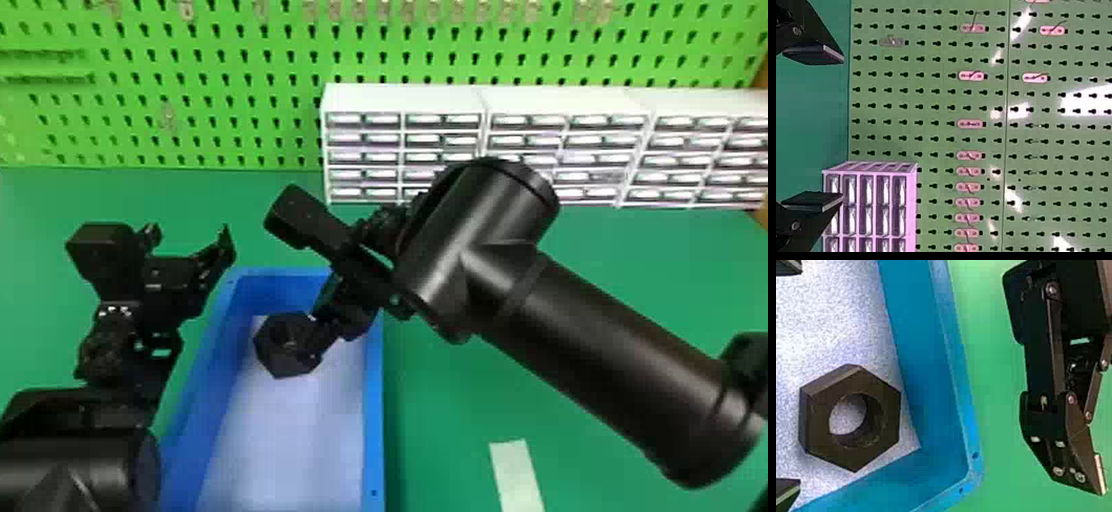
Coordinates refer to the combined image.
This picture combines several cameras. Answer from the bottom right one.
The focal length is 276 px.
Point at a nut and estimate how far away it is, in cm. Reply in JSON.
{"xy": [816, 418], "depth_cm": 22.8}
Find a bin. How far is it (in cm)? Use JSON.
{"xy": [953, 380], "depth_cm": 25.1}
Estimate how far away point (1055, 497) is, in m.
0.512
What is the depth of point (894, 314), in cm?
29.4
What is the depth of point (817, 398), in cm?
22.7
